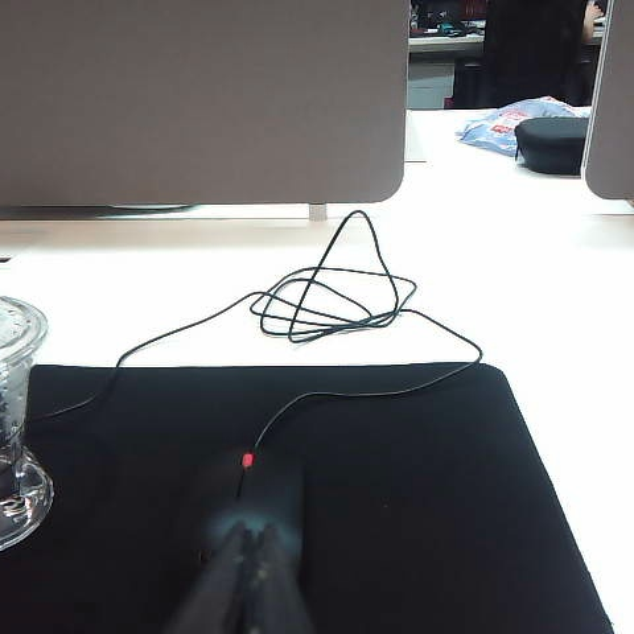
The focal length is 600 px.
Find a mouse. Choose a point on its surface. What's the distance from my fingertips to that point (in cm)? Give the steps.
Where the fingertips would meet: at (257, 548), depth ≈ 9.6 cm
Mouse: at (255, 489), depth ≈ 28.5 cm
Forward = object depth - fingertip depth = 28.5 - 9.6 = 18.9 cm
Right of the fingertips ≈ -1.9 cm
Down from the fingertips ≈ 4.5 cm
Distance = √(forward² + right² + down²) = √(18.9² + (-1.9)² + 4.5²) = 19.5 cm
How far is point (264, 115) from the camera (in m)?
0.665
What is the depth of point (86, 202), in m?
0.737
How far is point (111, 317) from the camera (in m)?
0.516
